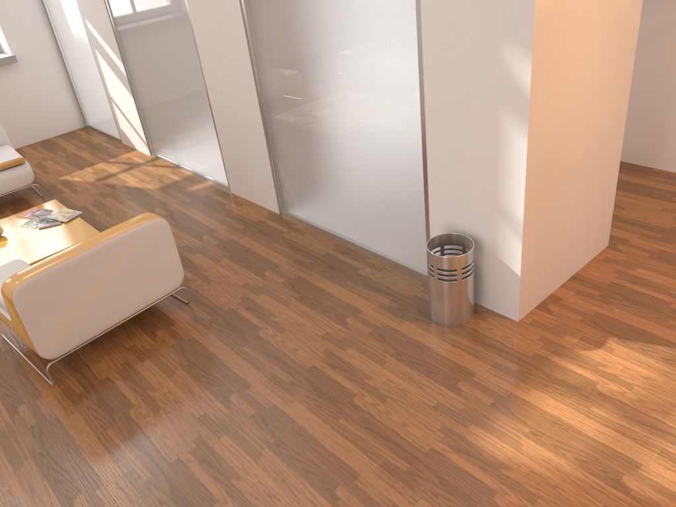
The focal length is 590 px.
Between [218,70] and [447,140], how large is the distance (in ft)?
7.08

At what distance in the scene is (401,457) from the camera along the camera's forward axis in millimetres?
2507

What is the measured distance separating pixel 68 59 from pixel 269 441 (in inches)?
233

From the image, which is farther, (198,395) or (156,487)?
(198,395)

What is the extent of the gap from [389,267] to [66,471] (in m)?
2.12

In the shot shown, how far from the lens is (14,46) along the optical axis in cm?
655

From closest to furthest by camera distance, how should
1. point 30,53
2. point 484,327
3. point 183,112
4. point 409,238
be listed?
point 484,327 → point 409,238 → point 183,112 → point 30,53

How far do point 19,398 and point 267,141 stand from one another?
2312mm

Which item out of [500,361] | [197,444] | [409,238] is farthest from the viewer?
[409,238]

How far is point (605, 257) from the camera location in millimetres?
3599

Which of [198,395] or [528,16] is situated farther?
[198,395]

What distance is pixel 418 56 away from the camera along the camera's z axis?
2.91 m

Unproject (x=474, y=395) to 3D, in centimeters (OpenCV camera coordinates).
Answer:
(64, 67, 276)

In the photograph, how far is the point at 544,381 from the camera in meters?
2.78

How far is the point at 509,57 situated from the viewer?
8.31 ft

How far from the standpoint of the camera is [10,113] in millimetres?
6741

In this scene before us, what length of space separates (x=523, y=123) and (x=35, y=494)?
8.87ft

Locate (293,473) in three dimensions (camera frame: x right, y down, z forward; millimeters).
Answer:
(-190, 940, 2500)

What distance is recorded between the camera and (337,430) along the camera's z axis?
2.67m

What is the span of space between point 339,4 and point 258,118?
1277 mm

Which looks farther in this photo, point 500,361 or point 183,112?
point 183,112

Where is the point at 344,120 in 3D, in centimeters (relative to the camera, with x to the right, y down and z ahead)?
(4, -81, 357)

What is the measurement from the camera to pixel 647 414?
255cm
